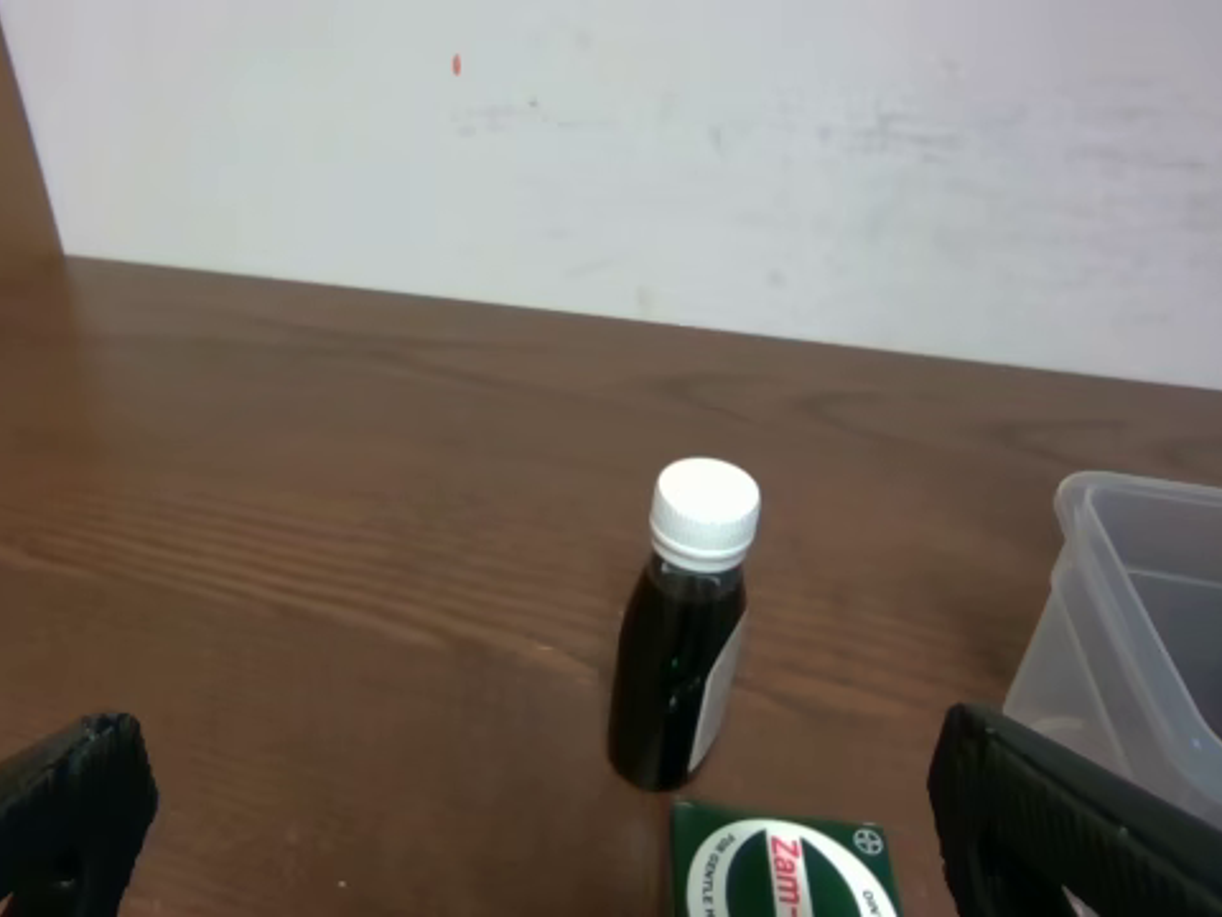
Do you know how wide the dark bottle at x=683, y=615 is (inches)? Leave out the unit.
1.3
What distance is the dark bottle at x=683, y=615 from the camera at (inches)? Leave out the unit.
9.6
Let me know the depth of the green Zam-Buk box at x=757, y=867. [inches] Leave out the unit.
9.0
